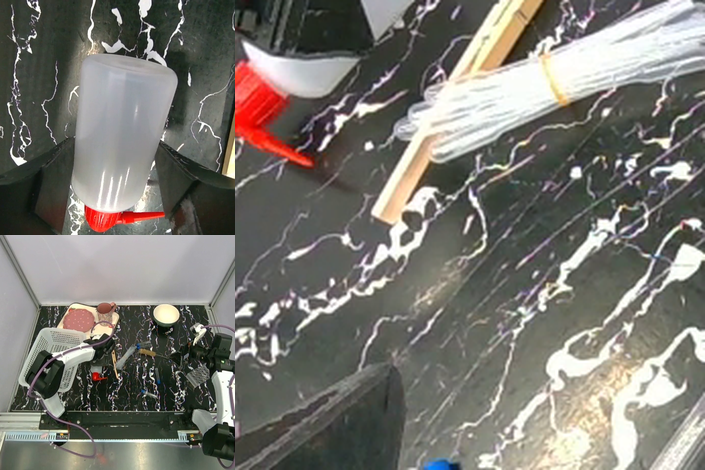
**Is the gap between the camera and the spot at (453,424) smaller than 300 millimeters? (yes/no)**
no

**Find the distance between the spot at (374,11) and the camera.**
approximately 490 millimeters

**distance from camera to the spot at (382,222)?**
approximately 466 millimeters

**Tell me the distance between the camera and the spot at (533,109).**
approximately 419 millimeters

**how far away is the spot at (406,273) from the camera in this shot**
approximately 445 millimeters

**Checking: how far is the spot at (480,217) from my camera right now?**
approximately 435 millimeters

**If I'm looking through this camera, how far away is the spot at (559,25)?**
approximately 455 millimeters

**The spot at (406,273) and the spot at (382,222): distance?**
approximately 37 millimeters

